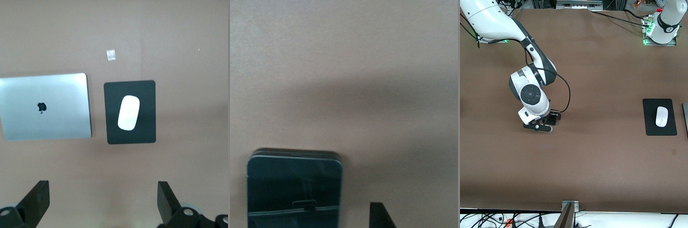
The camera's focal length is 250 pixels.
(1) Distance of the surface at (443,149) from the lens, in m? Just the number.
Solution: 0.203
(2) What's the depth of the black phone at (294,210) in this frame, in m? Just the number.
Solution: 0.184
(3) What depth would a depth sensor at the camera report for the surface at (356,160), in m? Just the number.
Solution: 0.198
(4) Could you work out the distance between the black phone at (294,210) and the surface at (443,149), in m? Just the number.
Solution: 0.124
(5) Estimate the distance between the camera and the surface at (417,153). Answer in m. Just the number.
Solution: 0.202
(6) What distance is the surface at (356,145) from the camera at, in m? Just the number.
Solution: 0.195
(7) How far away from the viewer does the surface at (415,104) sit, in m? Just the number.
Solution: 0.195
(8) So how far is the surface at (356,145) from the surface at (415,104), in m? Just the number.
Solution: 0.054
